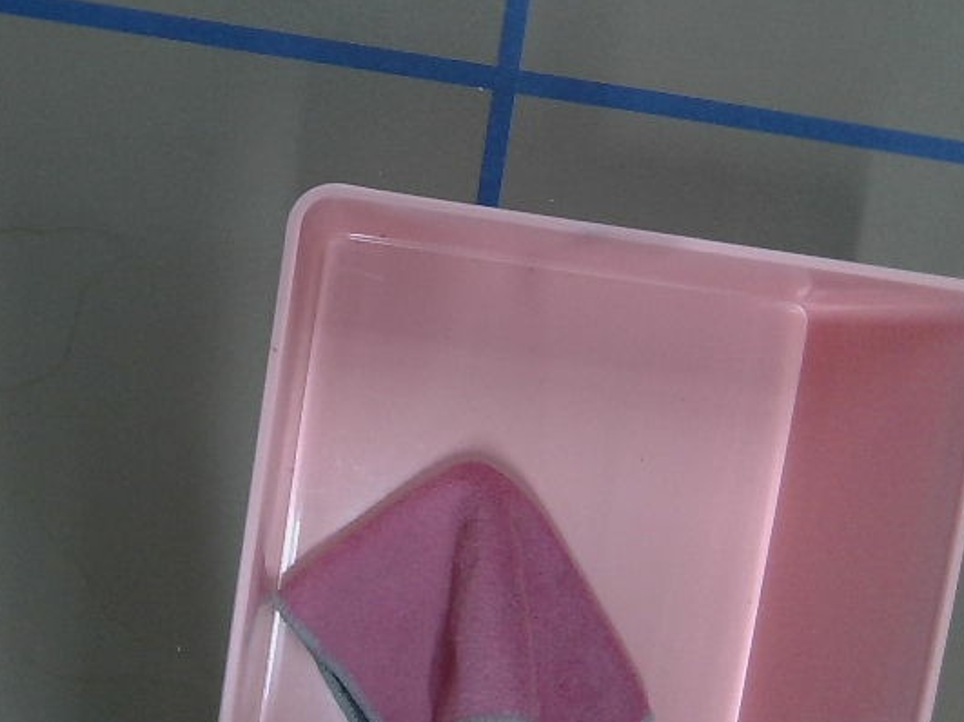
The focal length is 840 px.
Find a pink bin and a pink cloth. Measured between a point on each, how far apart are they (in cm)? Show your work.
Pink bin: at (739, 423), depth ≈ 38.2 cm
Pink cloth: at (452, 624), depth ≈ 36.3 cm
Offset across the image ≈ 15.7 cm
Depth offset = 38.2 - 36.3 = 1.9 cm
Total distance = sqrt(offset across the image^2 + depth offset^2) = sqrt(15.7^2 + 1.9^2) = 15.8 cm
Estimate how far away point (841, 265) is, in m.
0.28
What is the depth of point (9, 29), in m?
0.35
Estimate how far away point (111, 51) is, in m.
0.35
